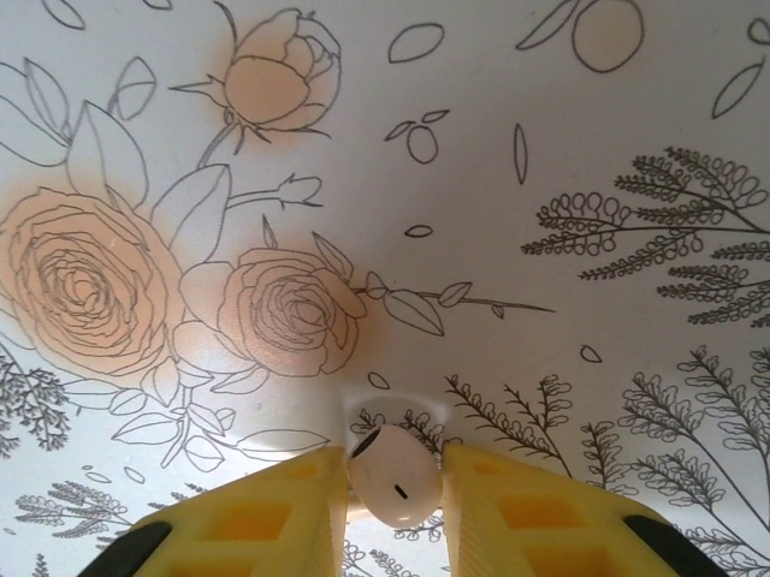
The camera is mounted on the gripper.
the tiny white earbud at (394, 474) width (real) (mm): 18
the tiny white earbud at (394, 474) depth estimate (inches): 3
